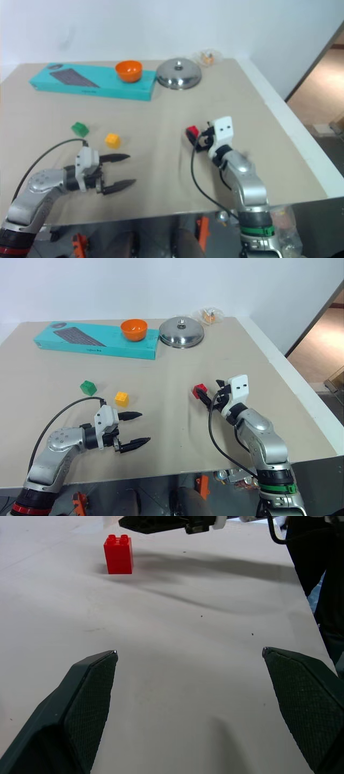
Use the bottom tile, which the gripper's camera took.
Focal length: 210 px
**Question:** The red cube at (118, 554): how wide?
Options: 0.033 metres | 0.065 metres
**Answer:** 0.033 metres

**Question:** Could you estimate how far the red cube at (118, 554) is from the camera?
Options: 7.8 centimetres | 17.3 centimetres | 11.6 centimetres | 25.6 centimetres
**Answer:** 25.6 centimetres

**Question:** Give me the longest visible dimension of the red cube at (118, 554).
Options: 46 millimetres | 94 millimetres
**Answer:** 46 millimetres

